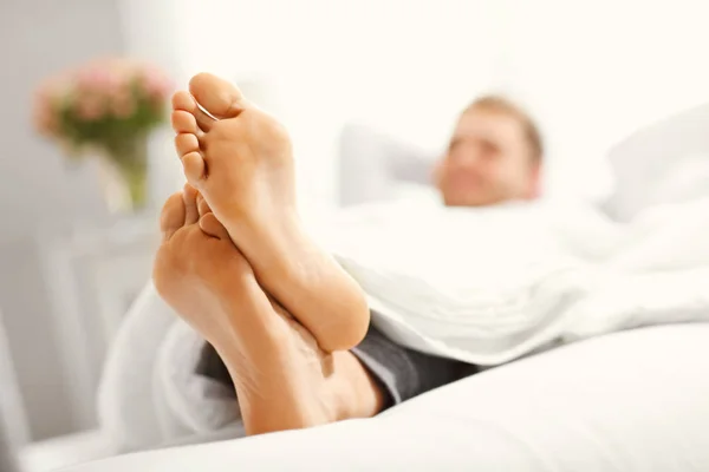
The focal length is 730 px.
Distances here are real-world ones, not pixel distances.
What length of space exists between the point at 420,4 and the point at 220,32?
564 mm

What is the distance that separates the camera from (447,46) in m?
2.04

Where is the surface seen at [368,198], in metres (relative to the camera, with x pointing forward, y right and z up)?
(1.37, 0.03, 0.07)

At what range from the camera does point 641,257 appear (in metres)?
0.80

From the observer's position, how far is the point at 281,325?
0.54 m

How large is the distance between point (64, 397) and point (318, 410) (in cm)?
152

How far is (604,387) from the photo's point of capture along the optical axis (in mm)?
475

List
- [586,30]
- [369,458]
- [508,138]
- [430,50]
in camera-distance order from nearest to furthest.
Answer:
[369,458]
[508,138]
[586,30]
[430,50]

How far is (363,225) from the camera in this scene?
915mm

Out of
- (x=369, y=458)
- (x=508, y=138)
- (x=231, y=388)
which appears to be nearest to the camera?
(x=369, y=458)

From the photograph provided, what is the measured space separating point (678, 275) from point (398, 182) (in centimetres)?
75

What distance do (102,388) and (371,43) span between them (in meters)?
1.45

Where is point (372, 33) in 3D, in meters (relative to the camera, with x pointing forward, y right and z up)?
(1.99, 0.05, 0.55)

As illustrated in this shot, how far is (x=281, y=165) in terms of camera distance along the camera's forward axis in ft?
1.90

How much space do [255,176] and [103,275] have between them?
121 cm

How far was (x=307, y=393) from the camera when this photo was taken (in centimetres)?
54

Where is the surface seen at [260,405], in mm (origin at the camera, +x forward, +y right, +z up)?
(542, -70, -126)

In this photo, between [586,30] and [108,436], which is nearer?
[108,436]

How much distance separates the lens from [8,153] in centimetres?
180

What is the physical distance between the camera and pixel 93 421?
1810 millimetres

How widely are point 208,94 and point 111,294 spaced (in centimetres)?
120

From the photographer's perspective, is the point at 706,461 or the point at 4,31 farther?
the point at 4,31

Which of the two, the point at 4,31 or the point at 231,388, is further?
the point at 4,31
